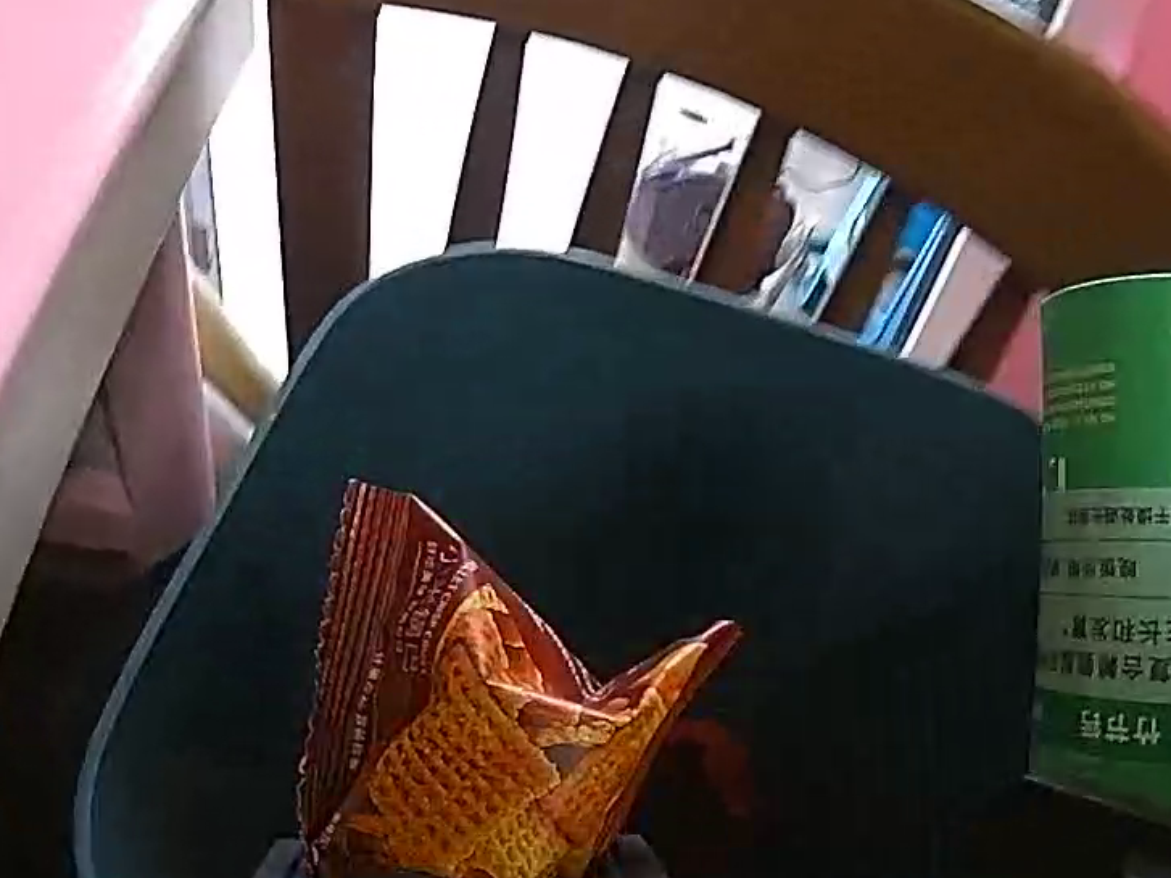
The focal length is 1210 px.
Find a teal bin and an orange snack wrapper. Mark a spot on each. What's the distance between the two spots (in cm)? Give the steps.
Teal bin: pixel (653, 456), depth ~ 34.2 cm
Orange snack wrapper: pixel (466, 754), depth ~ 13.1 cm
Difference in the image plane ~ 7.7 cm
Depth difference = 34.2 - 13.1 = 21.1 cm
Total distance = sqrt(difference in the image plane**2 + depth difference**2) = sqrt(7.7**2 + 21.1**2) = 22.5 cm
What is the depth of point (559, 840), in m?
0.13
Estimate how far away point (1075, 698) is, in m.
0.15
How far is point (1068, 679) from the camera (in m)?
0.16
